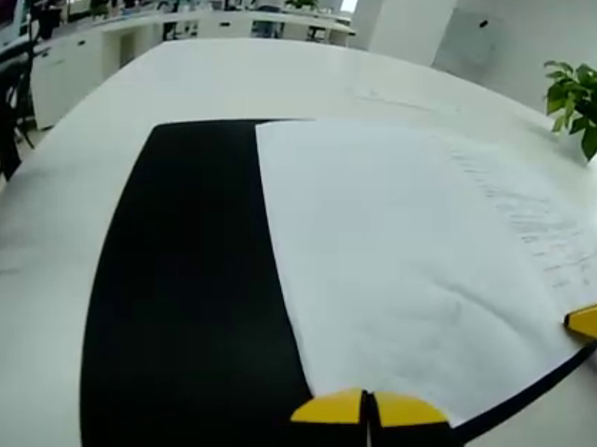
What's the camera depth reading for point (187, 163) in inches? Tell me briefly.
Somewhere near 9.3 in.

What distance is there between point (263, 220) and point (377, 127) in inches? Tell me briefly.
Roughly 8.1 in in a straight line.

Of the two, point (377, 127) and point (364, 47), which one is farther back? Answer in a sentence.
Point (364, 47) is further.

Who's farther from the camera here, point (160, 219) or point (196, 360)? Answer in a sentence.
That would be point (160, 219).

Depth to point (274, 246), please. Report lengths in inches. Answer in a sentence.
That's 6.9 in.

